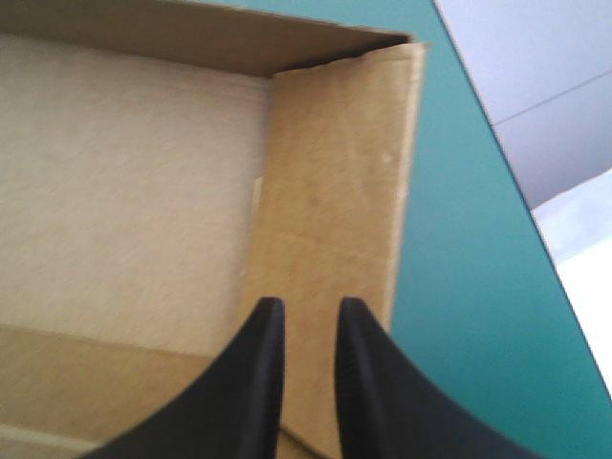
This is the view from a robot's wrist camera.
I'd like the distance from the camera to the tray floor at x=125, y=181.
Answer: about 11.5 in
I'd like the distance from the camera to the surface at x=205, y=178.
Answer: about 11.5 in
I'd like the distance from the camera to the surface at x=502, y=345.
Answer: about 11.9 in
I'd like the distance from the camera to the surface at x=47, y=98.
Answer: about 11.4 in
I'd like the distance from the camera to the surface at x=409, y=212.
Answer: about 11.8 in
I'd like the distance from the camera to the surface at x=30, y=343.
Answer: about 11.0 in
